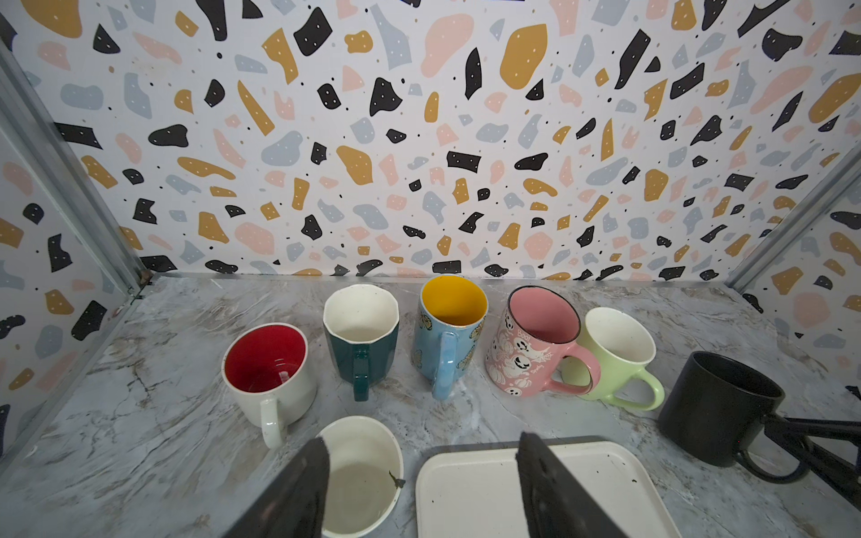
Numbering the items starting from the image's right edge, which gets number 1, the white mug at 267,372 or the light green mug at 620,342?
The light green mug.
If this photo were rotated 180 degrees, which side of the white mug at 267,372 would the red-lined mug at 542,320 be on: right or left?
Left.
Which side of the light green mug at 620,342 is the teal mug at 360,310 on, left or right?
Left.
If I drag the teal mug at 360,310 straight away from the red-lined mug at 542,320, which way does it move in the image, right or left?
Left.
